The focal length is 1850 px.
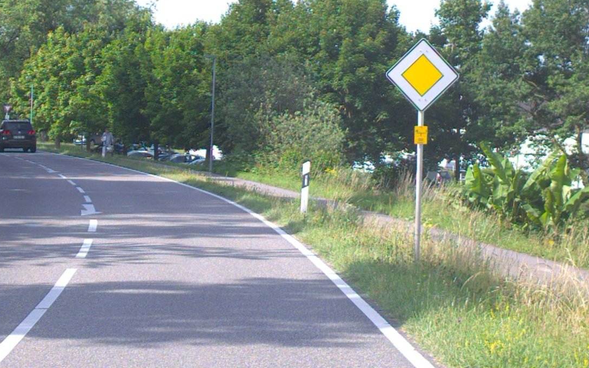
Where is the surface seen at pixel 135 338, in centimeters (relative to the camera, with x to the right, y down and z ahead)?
(-126, 123, 1478)

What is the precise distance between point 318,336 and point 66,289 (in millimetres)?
5009

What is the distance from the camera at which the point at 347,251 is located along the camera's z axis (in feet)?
81.2

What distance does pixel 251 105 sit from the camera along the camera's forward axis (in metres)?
75.7

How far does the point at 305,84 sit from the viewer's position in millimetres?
75824

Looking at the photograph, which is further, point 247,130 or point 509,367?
point 247,130

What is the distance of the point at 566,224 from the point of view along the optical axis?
55.3m

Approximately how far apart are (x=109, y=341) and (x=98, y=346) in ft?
1.26

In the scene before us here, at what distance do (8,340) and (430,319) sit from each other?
138 inches

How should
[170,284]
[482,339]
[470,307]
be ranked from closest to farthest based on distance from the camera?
[482,339], [470,307], [170,284]

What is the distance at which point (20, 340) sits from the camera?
14.5 meters

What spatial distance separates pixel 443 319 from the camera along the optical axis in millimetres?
15281

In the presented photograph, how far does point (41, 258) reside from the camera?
80.1 ft

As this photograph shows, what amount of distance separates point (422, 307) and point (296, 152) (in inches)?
2133

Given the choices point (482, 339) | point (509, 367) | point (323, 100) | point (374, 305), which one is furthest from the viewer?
point (323, 100)

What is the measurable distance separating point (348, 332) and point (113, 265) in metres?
8.15

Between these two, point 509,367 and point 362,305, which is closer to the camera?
point 509,367

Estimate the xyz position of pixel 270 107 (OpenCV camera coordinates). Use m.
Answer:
(-0.97, -3.11, 75.69)

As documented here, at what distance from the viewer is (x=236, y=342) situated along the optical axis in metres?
14.7

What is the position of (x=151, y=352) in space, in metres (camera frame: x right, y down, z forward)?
(-1.08, 1.25, 13.86)

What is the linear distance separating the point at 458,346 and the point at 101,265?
10356 mm

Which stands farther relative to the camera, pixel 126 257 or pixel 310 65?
pixel 310 65

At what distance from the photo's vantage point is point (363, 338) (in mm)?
15089
